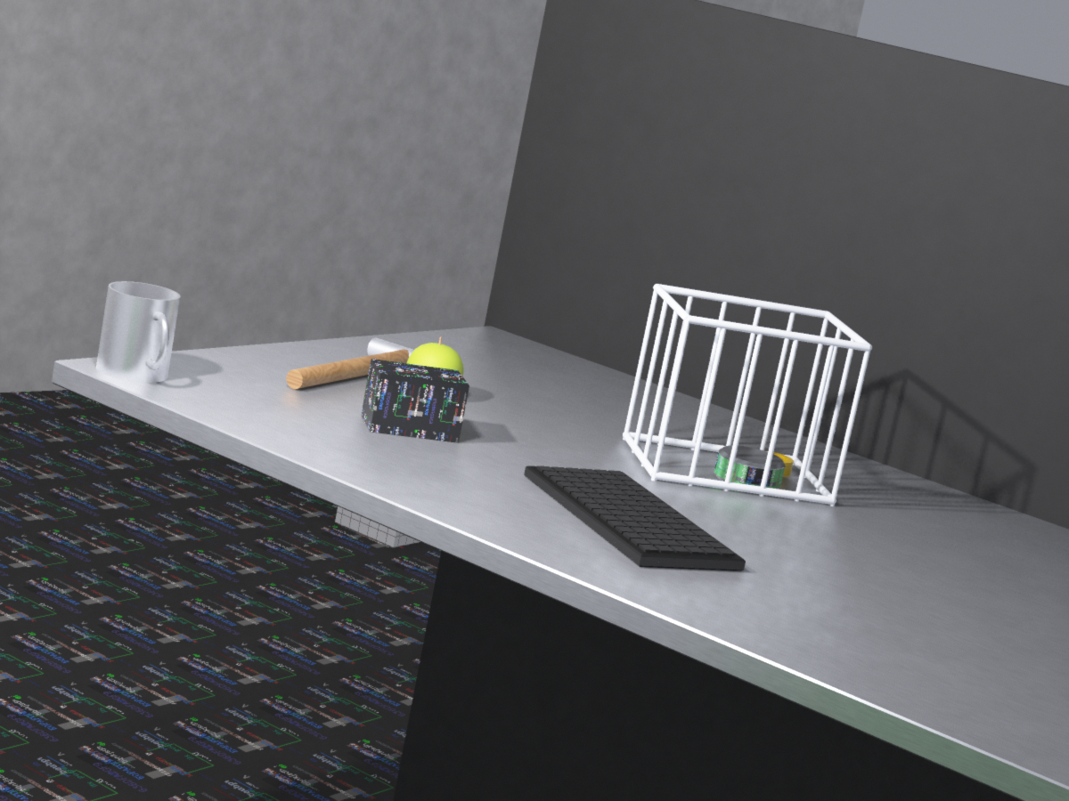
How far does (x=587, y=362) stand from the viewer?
3.30m

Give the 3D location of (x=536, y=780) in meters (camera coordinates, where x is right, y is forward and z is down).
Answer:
(0.003, 3.436, 0.582)

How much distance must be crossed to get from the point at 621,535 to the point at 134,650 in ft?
6.19

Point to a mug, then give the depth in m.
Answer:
[137, 331], 2.691 m

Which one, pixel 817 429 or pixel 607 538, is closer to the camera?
pixel 607 538

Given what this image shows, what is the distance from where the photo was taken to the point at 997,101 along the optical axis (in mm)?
2901

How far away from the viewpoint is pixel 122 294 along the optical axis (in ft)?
8.81

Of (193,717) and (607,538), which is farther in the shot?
(193,717)

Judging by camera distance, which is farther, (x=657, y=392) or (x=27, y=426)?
(x=27, y=426)

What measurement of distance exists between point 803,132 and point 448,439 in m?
0.72

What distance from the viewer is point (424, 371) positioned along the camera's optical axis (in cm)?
272.4

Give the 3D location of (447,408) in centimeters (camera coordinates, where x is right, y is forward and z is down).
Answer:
(-10.5, 270.3, 1.0)

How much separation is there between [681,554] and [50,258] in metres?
3.47

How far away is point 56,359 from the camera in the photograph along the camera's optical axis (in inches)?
222.73

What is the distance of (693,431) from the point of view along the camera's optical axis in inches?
118.61

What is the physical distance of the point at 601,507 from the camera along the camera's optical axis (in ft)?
8.21

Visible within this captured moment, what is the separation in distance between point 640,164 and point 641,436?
519mm

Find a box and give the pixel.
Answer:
(414,400)

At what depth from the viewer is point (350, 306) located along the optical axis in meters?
6.33
